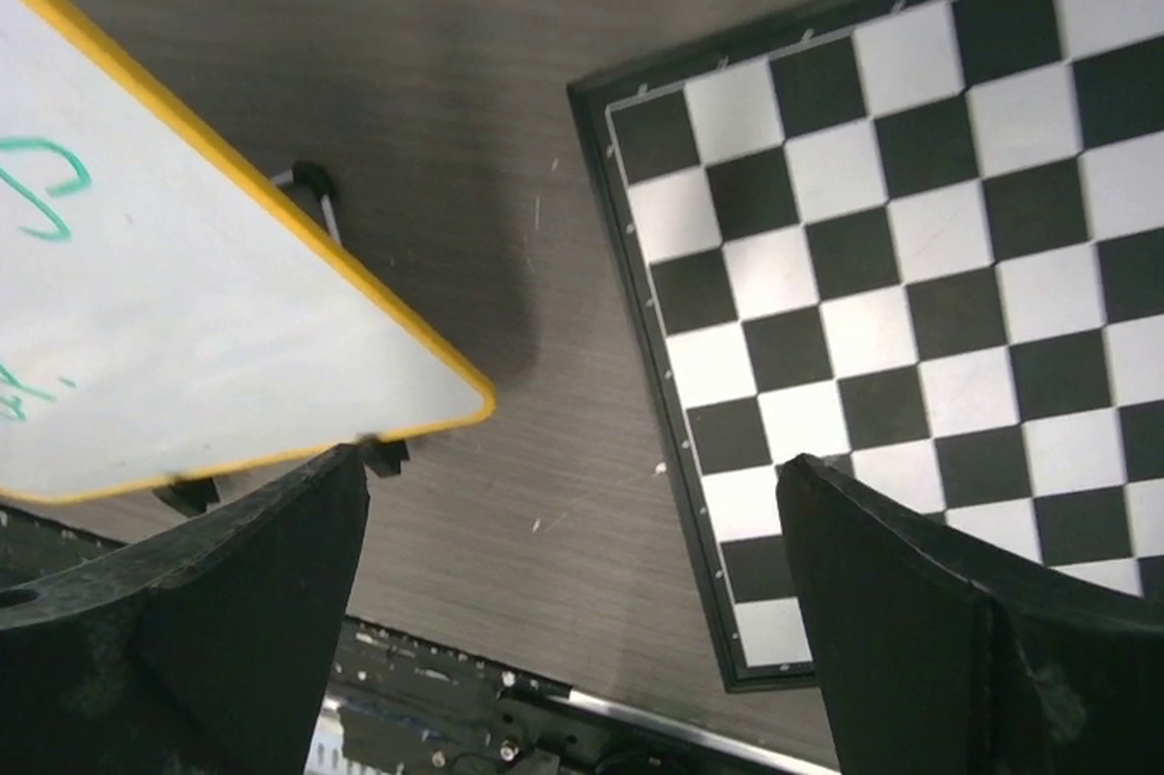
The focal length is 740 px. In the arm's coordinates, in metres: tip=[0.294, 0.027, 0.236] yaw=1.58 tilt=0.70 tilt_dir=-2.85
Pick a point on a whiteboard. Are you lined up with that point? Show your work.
Whiteboard: pixel (179, 315)
Going straight down, the gripper lands at: (678, 323)
Gap right in the picture ≈ -0.184 m
Gap up in the picture ≈ 0.013 m
Picture right, in the arm's axes = (cos(yaw), sin(yaw)) = (cos(1.58), sin(1.58)) = (-0.009, 1.000)
Picture up, in the arm's axes = (-sin(yaw), cos(yaw)) = (-1.000, -0.009)
Move = gap right × picture right + gap up × picture up = -0.184 × (-0.009, 1.000) + 0.013 × (-1.000, -0.009) = (-0.011, -0.184) m
New position = tip + move = (0.294, 0.027) + (-0.011, -0.184) = (0.283, -0.157) m
Distance to move = √((-0.011)² + (-0.184)²) = 0.184 m
Lined up (within 0.02 m)? 0.184 ≥ 0.02, so no
